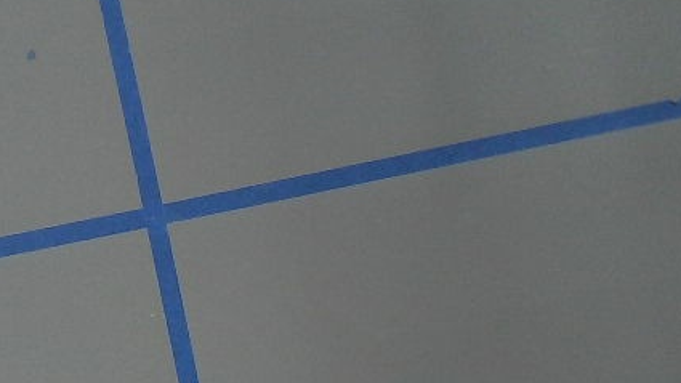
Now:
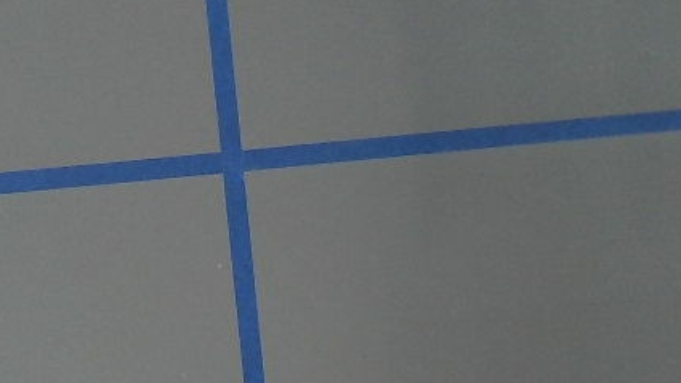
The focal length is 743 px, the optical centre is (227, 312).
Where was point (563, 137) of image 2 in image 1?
[466, 158]
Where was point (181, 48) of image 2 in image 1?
[96, 117]
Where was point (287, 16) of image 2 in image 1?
[192, 76]
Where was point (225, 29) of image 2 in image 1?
[134, 94]
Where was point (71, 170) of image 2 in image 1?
[5, 240]
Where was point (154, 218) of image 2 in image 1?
[87, 277]
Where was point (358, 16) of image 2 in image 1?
[258, 68]
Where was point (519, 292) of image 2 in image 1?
[441, 310]
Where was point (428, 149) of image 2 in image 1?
[338, 185]
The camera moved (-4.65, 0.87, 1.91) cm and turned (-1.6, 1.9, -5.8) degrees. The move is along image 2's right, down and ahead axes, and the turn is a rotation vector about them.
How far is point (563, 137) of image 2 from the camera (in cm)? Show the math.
In image 1: (466, 158)
Lens distortion: small
Without the rotation = (466, 158) rotated by (1.6, -1.9, 5.8) degrees = (456, 162)
Parallax in x = 456 - 563 = -107 px
Pixels from centre = 456 - 227 = 229 px
Depth = (focal length × move right - pixels from centre × move ahead) / parallax = (743 × (-4.65) - 229 × 1.91) / (-107) = (-3454.95 - 437.39) / (-107) = -3892.34 / (-107) = 36.4 cm
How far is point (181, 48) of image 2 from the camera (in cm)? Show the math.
In image 1: (96, 117)
Lens distortion: small
Without the rotation = (96, 117) rotated by (1.6, -1.9, 5.8) degrees = (91, 80)
Parallax in x = 91 - 181 = -90 px
Pixels from centre = 91 - 227 = -136 px
Depth = (focal length × move right - pixels from centre × move ahead) / parallax = (743 × (-4.65) - (-136) × 1.91) / (-90) = (-3454.95 - (-259.76)) / (-90) = -3195.19 / (-90) = 35.5 cm
